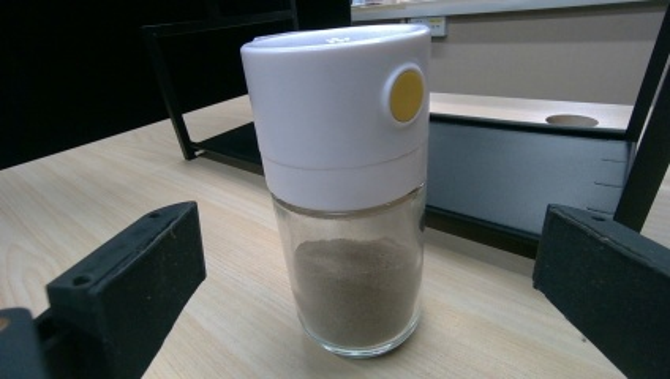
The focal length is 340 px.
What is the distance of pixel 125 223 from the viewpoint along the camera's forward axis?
0.286 metres

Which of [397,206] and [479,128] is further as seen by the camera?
[479,128]

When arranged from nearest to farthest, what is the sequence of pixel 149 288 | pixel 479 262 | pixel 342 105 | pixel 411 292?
1. pixel 149 288
2. pixel 342 105
3. pixel 411 292
4. pixel 479 262

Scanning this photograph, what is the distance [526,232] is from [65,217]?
0.370 m

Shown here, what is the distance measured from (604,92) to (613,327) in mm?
1619

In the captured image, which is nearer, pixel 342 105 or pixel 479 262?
pixel 342 105

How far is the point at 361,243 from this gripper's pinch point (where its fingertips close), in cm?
1.8

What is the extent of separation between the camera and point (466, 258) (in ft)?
0.683

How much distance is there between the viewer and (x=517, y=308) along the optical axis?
0.563 ft

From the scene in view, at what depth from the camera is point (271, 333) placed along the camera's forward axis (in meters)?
0.172

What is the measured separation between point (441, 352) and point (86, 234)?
0.919 ft

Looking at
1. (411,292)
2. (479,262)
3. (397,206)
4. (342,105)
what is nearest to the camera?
(342,105)

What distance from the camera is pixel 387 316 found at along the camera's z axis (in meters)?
0.147

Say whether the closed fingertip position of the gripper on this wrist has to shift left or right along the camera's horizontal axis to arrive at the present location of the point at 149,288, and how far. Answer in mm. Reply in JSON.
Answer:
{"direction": "left", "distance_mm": 46}

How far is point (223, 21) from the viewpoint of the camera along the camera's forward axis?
38.6cm

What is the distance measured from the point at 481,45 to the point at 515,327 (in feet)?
5.115

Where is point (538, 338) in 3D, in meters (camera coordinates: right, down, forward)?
(0.093, 0.069, 0.157)

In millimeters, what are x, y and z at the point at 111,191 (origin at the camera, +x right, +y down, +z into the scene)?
(-224, 3, 343)

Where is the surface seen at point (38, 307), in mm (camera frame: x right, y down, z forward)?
(-182, 73, 210)

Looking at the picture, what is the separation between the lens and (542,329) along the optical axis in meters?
0.161

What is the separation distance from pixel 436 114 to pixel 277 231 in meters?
0.269

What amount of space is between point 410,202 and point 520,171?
205 millimetres

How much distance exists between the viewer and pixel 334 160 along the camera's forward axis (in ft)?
0.347

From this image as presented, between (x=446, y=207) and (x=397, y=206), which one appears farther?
(x=446, y=207)

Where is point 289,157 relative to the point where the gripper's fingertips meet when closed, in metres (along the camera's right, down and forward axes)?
(-0.023, -0.017, -0.002)

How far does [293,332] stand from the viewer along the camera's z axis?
0.564 ft

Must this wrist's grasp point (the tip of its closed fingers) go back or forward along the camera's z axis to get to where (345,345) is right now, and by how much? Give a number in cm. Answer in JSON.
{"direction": "forward", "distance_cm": 4.1}
